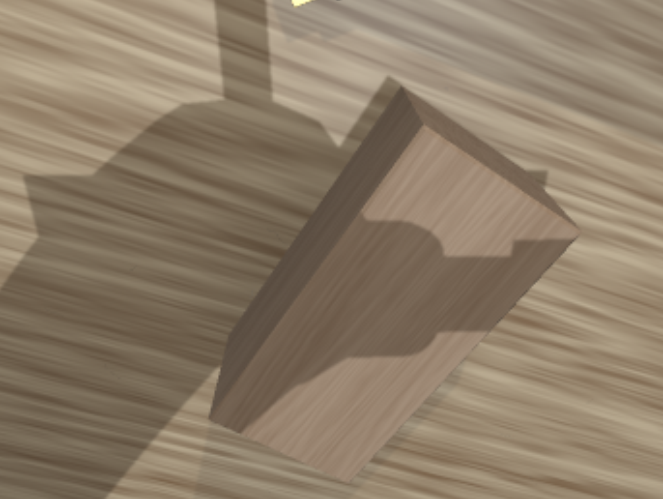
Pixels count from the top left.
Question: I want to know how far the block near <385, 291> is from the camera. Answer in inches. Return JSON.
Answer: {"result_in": 6.6}

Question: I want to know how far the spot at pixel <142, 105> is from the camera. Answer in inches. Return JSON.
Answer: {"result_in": 7.5}

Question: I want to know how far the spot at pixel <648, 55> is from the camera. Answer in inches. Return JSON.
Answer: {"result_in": 7.3}

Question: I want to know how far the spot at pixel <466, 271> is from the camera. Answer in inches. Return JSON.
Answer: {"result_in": 6.5}

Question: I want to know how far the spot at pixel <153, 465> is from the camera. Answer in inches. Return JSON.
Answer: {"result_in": 10.3}

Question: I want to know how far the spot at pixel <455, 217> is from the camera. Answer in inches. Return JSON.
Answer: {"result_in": 6.2}

